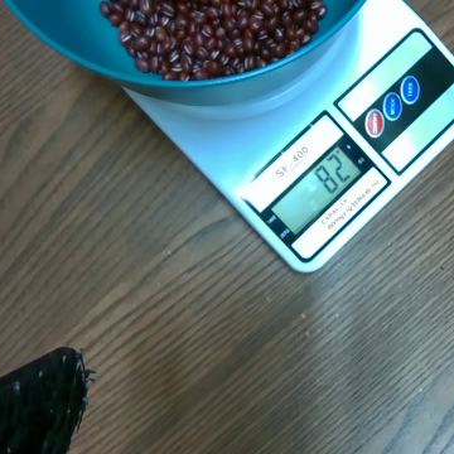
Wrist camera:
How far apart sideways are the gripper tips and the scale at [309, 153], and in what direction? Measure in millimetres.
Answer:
Something like 14 mm to the right.
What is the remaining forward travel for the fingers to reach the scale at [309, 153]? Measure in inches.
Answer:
About 6 in, forward only.
